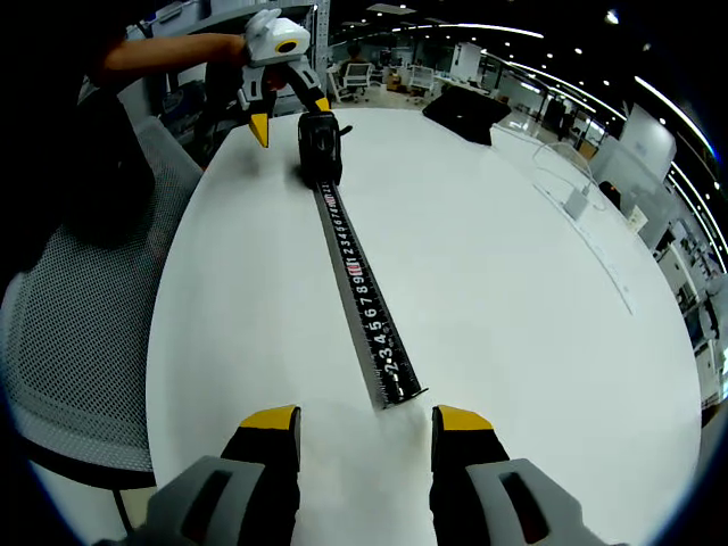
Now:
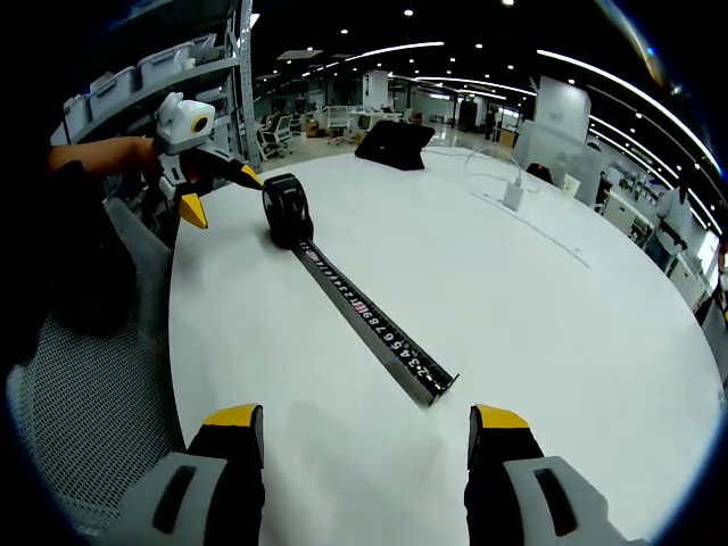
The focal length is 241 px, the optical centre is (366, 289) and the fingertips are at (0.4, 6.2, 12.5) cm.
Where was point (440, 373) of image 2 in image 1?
[409, 377]
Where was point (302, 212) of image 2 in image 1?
[332, 152]
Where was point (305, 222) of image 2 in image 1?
[335, 163]
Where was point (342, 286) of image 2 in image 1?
[346, 240]
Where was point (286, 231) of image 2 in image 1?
[312, 169]
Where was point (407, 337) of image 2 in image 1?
[391, 320]
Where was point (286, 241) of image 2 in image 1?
[310, 180]
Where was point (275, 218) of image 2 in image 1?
[305, 154]
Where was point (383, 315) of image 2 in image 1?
[375, 285]
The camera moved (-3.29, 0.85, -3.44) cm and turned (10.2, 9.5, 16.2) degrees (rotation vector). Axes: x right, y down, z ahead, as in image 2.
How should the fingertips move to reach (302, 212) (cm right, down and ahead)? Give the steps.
Match in image 1: (332, 152)
Lens distortion: too large to triangulate
Depth ≈ 27.7 cm
Right of the camera ≈ -7.9 cm
Down from the camera ≈ -9.5 cm
From the fingertips = (right, down, depth) - fingertips = (-7.9, -9.5, 27.7) - (0.4, 6.2, 12.5) = (-8.3, -15.7, 15.2) cm
Between the fingers? no
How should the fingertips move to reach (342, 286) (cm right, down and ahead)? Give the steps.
Match in image 1: (346, 240)
Lens distortion: small
Corrected for the turn = (346, 240) rotated by (-10.2, -9.5, -16.2) degrees = (299, 296)
Disparity in x = 299 - 342 = -43 px
Pixels from centre = 299 - 366 = -67 px
Depth = (focal length * move right - pixels from centre * move ahead) / disparity = (241 * (-3.29) - (-67) * (-3.44)) / (-43) = (-792.89 - 230.48) / (-43) = -1023.37 / (-43) = 23.8 cm
Right of the camera = (x - centre x) * depth / focal length = (342 - 366) * 23.8 / 241 = -2.4 cm
Down from the camera = (y - centre y) * depth / focal length = (286 - 289) * 23.8 / 241 = -0.3 cm
From the fingertips = (right, down, depth) - fingertips = (-2.4, -0.3, 23.8) - (0.4, 6.2, 12.5) = (-2.8, -6.5, 11.3) cm
Between the fingers? no
